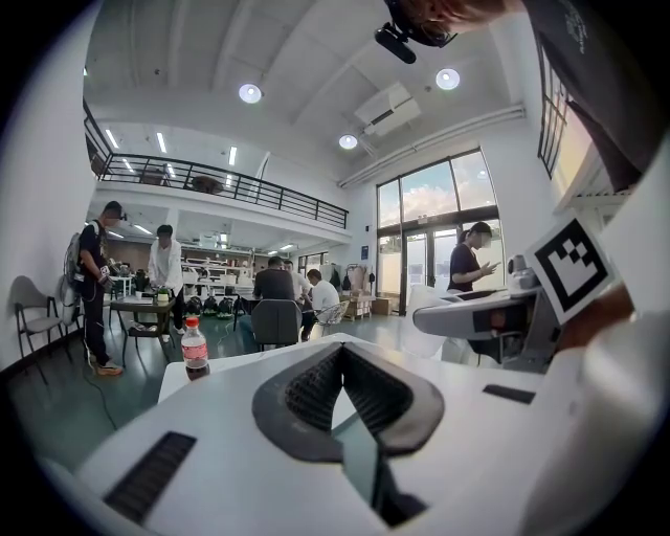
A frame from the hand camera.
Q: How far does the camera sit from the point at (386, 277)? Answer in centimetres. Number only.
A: 467.5
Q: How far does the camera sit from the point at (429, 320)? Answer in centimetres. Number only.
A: 13.8
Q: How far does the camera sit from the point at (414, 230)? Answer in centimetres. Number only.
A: 417.1
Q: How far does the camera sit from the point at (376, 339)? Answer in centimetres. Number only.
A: 249.3
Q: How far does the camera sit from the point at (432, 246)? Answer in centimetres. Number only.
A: 376.7
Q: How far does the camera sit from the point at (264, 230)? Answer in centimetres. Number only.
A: 439.0
